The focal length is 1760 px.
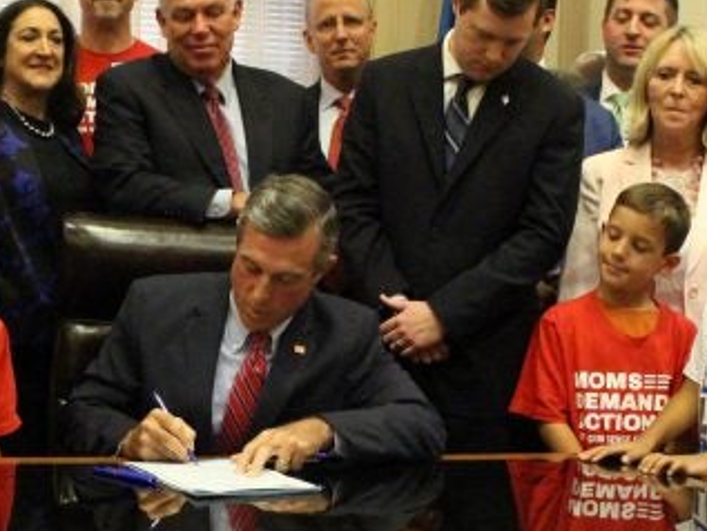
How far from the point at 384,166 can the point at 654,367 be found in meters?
0.75

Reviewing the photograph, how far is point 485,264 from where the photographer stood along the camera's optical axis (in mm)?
3849

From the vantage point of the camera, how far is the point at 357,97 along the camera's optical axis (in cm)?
406

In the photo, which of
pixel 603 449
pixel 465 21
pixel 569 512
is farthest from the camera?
pixel 465 21

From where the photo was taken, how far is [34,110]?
154 inches

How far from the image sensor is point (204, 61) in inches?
158

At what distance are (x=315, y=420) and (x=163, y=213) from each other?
2.83ft

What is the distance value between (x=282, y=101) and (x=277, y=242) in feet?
3.53

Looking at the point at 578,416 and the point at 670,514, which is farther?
the point at 578,416

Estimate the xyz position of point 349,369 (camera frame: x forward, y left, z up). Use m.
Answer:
(3.25, 0.01, -0.19)

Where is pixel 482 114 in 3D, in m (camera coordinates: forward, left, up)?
(3.96, -0.29, 0.33)

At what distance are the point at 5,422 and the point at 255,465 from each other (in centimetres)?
57

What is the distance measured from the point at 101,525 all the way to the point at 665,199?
168cm

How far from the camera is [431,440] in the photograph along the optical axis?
324cm

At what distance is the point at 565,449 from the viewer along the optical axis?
3.64 meters

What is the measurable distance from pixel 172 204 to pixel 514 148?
0.77 metres

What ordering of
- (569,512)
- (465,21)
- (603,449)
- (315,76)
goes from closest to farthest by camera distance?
(569,512), (603,449), (465,21), (315,76)

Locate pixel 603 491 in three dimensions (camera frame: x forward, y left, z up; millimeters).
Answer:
(2930, -412, -375)

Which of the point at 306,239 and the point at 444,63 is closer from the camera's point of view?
the point at 306,239

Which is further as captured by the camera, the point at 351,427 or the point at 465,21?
the point at 465,21

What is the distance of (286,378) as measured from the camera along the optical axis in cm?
318

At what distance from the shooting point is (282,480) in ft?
9.24

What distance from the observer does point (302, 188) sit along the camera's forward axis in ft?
10.2
